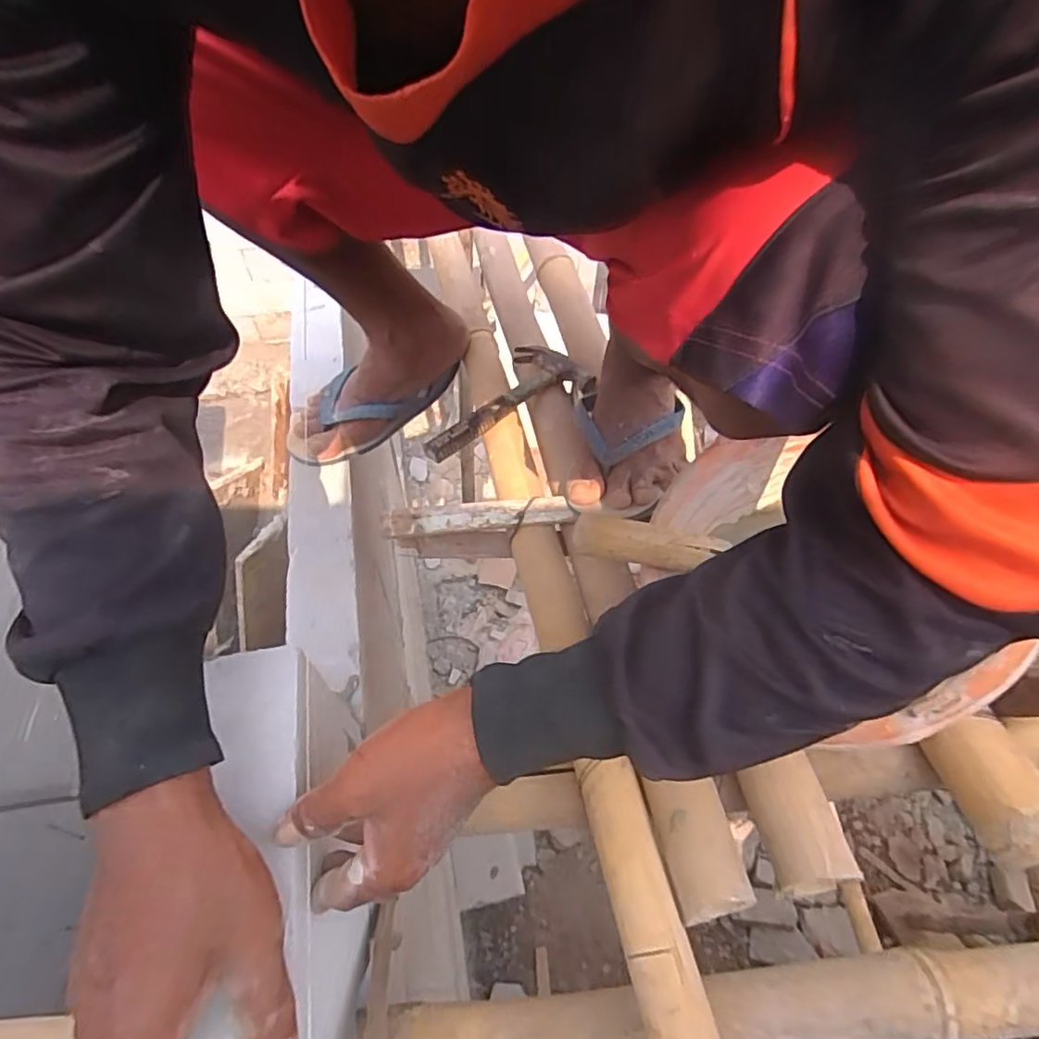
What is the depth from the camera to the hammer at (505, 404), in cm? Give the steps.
Opposite edges: (425, 455), (591, 375)
Physical size across the line of sight ~ 21.2 cm
Size in pixels = sqrt((591 - 425)**2 + (455 - 375)**2) = 184 px
Focal length ~ 600 px
Distance from the camera = focal length * physical size / size in pixels = 600 * 21.2 / 184 = 69.1 cm
